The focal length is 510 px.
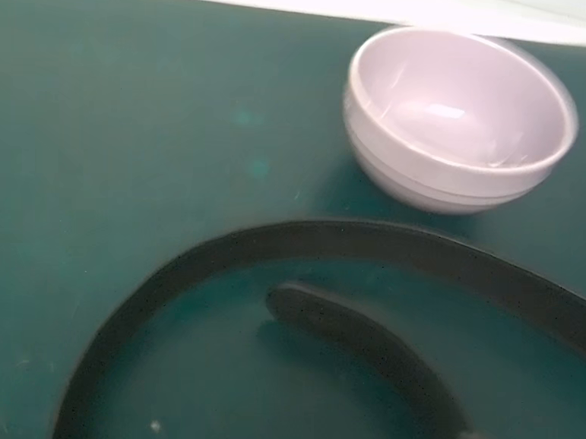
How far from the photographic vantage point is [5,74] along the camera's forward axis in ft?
1.100

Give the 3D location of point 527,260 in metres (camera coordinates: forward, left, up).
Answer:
(0.336, -0.131, -0.021)

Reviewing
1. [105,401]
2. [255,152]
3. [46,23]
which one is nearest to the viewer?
[105,401]

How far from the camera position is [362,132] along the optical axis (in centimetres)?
28.9

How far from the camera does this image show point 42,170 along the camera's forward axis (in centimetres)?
29.3

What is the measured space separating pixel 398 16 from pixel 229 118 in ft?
0.653

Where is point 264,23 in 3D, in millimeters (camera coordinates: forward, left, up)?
(439, 27, 158)

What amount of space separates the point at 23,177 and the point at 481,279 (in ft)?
0.865

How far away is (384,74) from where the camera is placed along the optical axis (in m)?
0.346

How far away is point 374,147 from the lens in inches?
11.26

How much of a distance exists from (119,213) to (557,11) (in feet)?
1.314

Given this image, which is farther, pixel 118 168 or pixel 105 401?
pixel 118 168

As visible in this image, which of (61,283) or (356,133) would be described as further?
(356,133)

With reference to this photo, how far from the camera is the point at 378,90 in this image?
1.147 feet

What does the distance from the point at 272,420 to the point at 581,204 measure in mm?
252

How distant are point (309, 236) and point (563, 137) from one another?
5.51 inches

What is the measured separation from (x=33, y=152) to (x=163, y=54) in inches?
5.33

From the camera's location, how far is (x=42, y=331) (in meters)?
0.237

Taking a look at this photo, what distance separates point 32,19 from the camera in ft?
1.249

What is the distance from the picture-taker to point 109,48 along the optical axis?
379 millimetres

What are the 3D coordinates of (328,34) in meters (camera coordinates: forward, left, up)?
(0.445, -0.027, 0.148)

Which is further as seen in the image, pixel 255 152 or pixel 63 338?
pixel 255 152

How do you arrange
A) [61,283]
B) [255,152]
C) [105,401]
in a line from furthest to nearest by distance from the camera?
[255,152] → [61,283] → [105,401]
